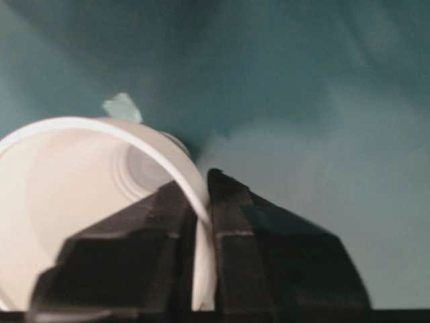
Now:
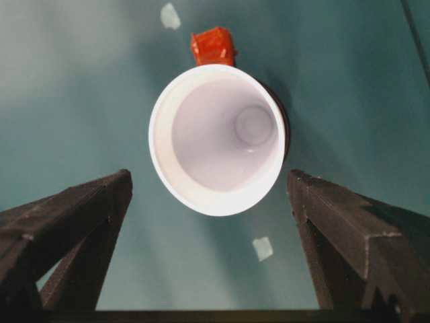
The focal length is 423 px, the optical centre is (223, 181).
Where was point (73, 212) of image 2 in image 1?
on the gripper
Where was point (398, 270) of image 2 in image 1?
on the gripper
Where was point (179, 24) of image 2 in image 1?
out of view
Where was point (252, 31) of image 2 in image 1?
out of view
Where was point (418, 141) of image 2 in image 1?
out of view
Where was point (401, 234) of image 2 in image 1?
on the gripper
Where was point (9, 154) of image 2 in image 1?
out of view
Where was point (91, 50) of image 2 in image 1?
out of view
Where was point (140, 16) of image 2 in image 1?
out of view
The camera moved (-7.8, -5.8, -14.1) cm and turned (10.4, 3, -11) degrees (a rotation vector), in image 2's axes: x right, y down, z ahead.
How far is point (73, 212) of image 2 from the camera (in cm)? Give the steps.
Match in image 1: it moves with the camera, so can't triangulate
Depth ≈ 8.2 cm
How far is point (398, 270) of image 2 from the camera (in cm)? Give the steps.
Match in image 1: it moves with the camera, so can't triangulate
Depth ≈ 6.1 cm
